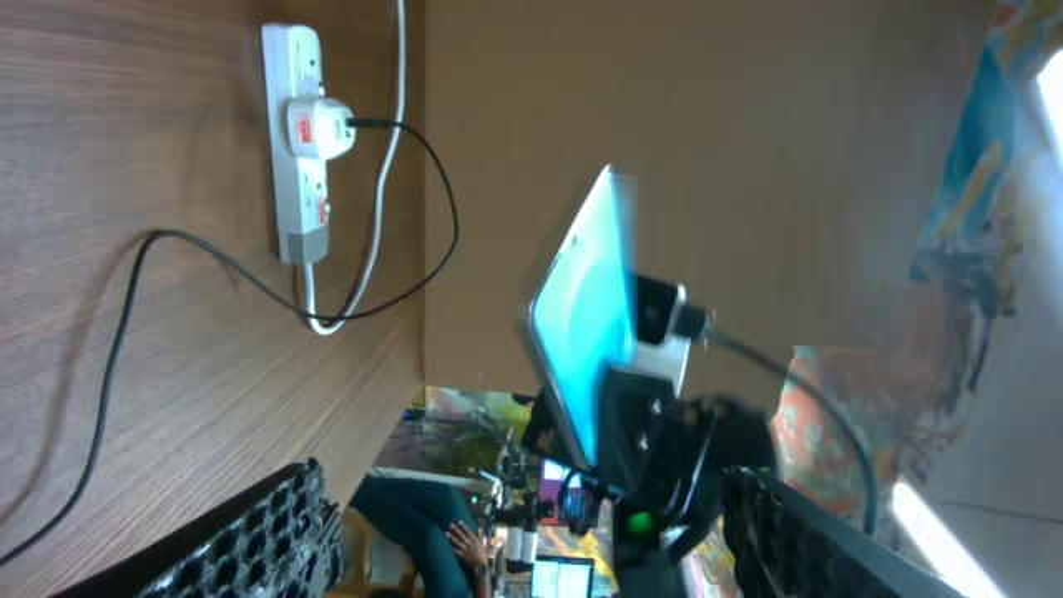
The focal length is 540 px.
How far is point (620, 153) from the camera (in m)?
0.83
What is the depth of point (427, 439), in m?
2.53
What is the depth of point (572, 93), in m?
0.81
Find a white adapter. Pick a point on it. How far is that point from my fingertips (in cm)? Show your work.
Where the fingertips would meet: pixel (527, 491), depth: about 9.5 cm
White adapter: pixel (311, 132), depth: about 43.6 cm
Ahead = object depth - fingertip depth = 43.6 - 9.5 = 34.1 cm
Right of the fingertips: about -17.9 cm
Down from the fingertips: about -17.1 cm
Straight-line distance = sqrt(ahead^2 + right^2 + down^2) = sqrt(34.1^2 + (-17.9)^2 + (-17.1)^2) = 42.1 cm
